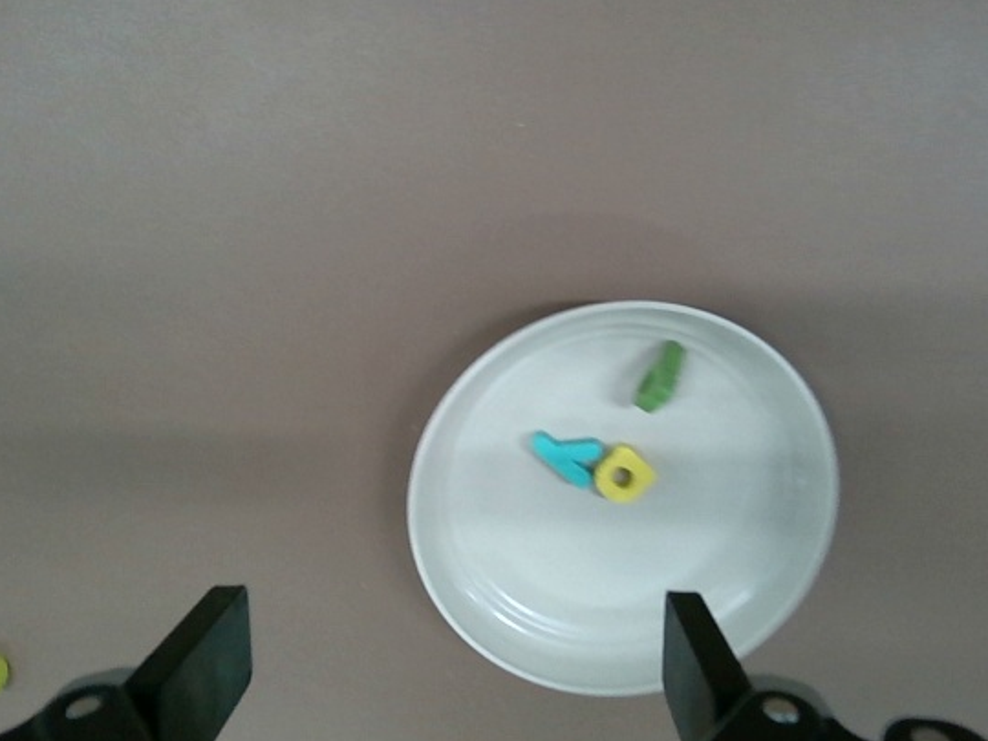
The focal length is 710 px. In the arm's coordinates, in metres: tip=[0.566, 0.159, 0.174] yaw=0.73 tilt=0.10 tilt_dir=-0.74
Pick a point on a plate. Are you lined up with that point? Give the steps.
Plate: pixel (551, 575)
Spot straight below the gripper: (478, 404)
Gap right in the picture ≈ 0.034 m
Gap up in the picture ≈ -0.094 m
Picture right, in the arm's axes = (cos(yaw), sin(yaw)) = (cos(0.73), sin(0.73)) = (0.745, 0.667)
Picture up, in the arm's axes = (-sin(yaw), cos(yaw)) = (-0.667, 0.745)
Move = gap right × picture right + gap up × picture up = 0.034 × (0.745, 0.667) + (-0.094) × (-0.667, 0.745) = (0.088, -0.047) m
New position = tip + move = (0.566, 0.159) + (0.088, -0.047) = (0.654, 0.112) m
Distance to move = √(0.088² + (-0.047)²) = 0.100 m
Lined up (within 0.02 m)? 0.100 ≥ 0.02, so no
